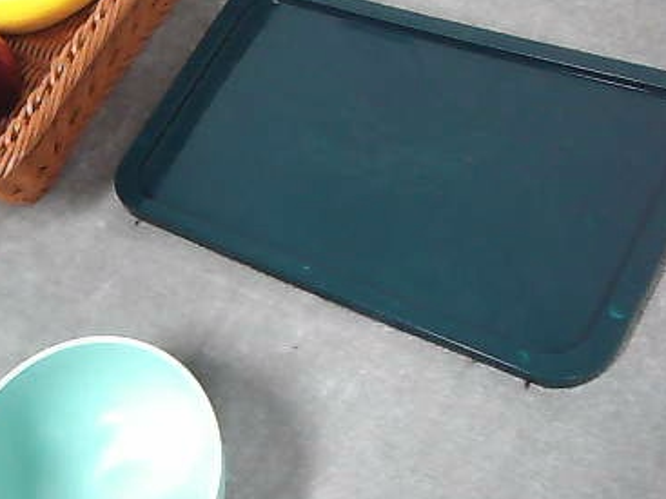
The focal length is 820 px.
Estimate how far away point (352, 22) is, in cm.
44.7
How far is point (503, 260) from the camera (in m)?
0.369
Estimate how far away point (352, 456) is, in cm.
35.9
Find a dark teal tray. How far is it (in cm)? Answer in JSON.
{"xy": [483, 187], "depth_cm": 38.7}
